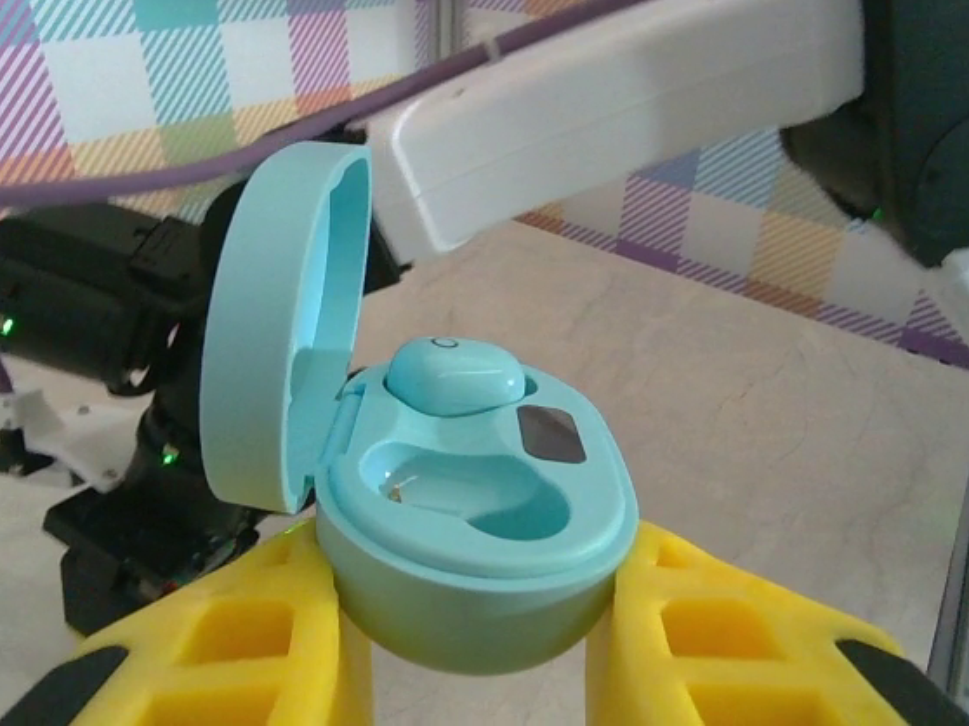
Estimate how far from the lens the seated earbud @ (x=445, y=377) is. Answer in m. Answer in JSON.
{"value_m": 0.097}

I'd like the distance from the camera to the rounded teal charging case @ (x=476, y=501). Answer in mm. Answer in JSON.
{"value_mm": 84}

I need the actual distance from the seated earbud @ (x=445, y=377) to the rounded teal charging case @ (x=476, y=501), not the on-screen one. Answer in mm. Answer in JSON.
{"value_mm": 19}

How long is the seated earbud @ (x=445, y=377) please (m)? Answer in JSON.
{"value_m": 0.021}

